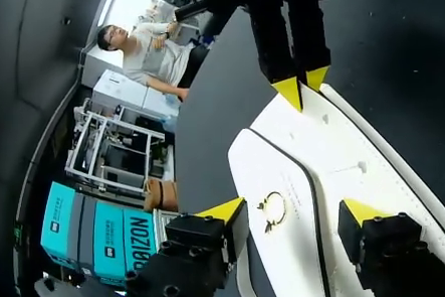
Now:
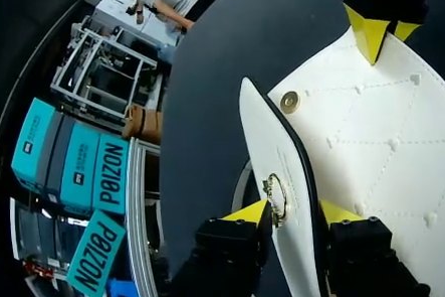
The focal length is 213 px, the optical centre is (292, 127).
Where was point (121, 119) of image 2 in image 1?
[140, 193]
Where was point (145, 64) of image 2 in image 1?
[153, 138]
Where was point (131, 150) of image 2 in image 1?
[155, 221]
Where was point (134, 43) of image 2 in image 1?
[138, 120]
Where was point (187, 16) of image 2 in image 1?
[179, 85]
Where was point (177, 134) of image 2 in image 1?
[190, 199]
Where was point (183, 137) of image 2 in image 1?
[195, 201]
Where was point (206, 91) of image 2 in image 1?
[205, 158]
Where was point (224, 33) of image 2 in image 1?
[210, 103]
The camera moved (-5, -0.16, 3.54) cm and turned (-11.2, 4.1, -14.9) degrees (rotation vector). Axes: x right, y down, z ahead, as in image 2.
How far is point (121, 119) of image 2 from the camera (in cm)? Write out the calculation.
Same point in image 1: (140, 193)
Lens distortion: too large to triangulate
Depth ≈ 199.4 cm
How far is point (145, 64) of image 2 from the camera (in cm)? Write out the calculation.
Same point in image 1: (153, 138)
Lens distortion: too large to triangulate
Depth ≈ 293.5 cm
